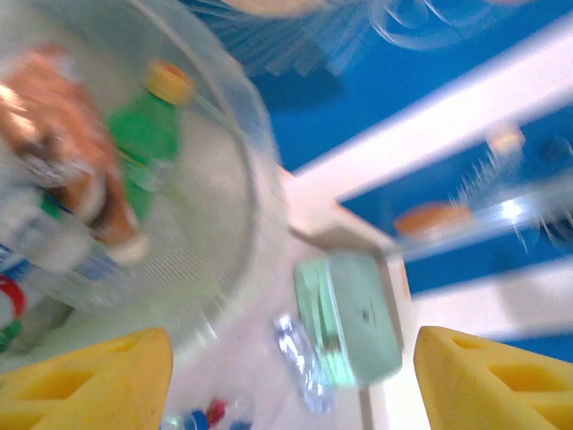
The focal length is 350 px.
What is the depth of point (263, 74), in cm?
44.1
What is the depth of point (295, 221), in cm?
77.3
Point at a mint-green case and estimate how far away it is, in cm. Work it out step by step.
Pixel: (343, 306)
Endpoints: (329, 255), (364, 385)
Size in pixels = sqrt((364 - 329)^2 + (385 - 255)^2) = 135 px
Real size ≈ 24.1 cm
Distance = focal length * real size / size in pixels = 350 * 24.1 / 135 = 62.5 cm
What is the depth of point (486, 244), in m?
0.761
